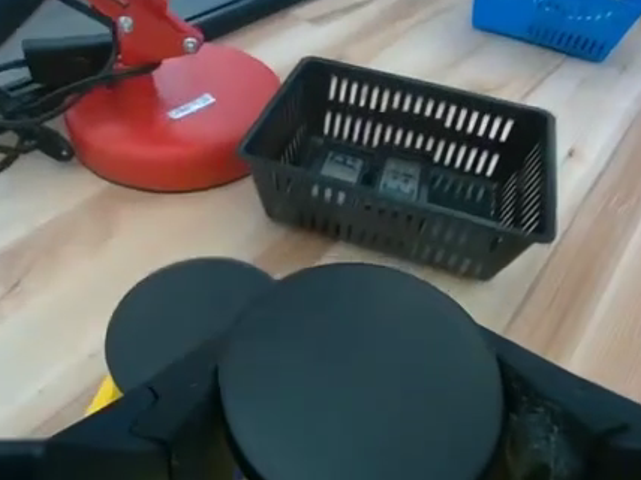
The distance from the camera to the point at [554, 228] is 22.1 centimetres.
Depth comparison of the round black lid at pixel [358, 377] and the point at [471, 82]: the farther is the point at [471, 82].
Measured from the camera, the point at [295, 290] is 8.7 centimetres away.
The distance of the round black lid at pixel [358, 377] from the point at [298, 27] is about 44.3 centimetres.
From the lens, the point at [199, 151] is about 28.5 centimetres away.
